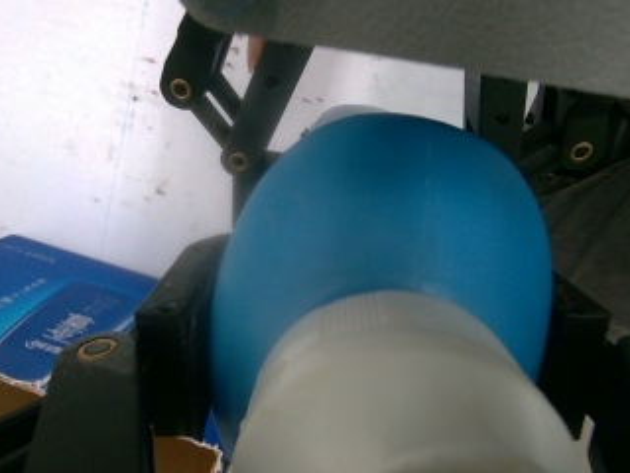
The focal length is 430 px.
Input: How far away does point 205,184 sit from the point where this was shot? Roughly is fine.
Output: 36 cm
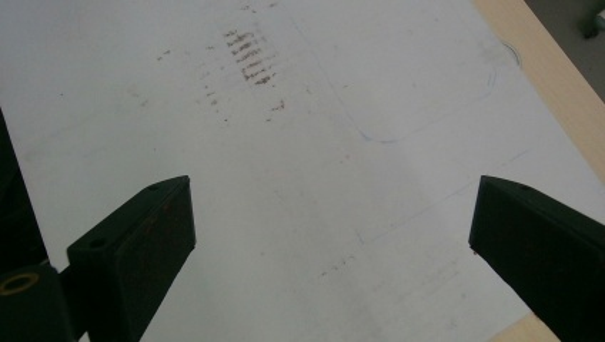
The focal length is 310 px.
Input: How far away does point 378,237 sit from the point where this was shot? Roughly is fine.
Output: 29 cm
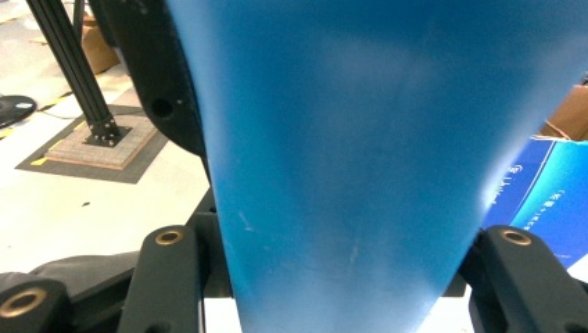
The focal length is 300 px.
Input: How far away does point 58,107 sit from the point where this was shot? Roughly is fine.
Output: 216 cm
